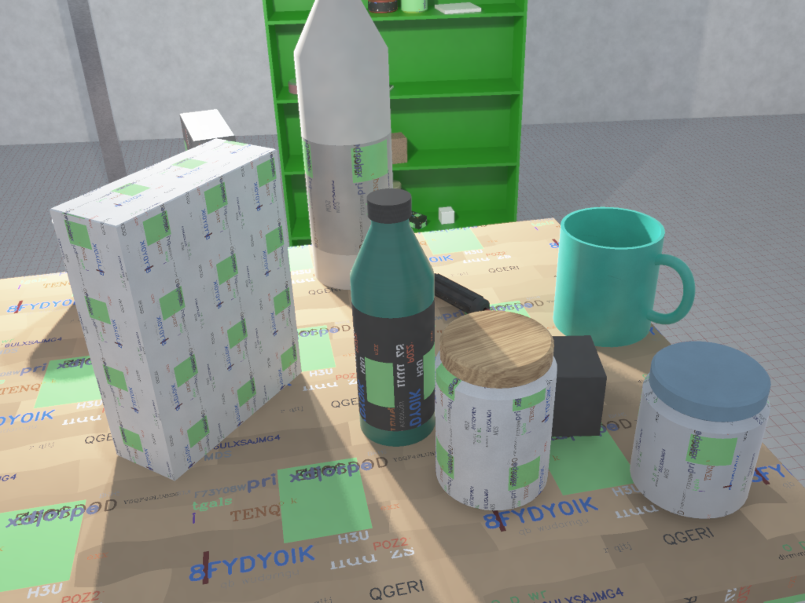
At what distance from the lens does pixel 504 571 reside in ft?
1.591

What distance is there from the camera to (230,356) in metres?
0.586

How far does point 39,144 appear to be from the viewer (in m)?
4.104

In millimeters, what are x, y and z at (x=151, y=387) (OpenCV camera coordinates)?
(-169, 58, 522)

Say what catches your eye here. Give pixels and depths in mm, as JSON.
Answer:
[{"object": "mug", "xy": [613, 276], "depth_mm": 664}, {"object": "box", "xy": [184, 298], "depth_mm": 527}]

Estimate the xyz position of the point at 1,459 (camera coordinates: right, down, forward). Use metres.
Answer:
(-0.304, 0.120, 0.589)

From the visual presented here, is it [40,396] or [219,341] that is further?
[40,396]

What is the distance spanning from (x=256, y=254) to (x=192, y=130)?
0.171 m

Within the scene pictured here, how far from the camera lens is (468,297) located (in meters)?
0.745

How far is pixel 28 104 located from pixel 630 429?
163.59 inches

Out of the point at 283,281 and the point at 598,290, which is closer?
the point at 283,281

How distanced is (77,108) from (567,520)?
4102 mm

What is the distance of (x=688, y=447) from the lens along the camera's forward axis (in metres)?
0.487

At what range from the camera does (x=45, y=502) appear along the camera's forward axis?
1.801 feet

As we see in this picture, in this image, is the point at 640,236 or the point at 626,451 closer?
the point at 626,451

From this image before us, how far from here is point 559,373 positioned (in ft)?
1.872

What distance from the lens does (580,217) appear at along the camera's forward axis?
72.4 centimetres

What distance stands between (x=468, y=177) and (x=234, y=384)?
2051 millimetres
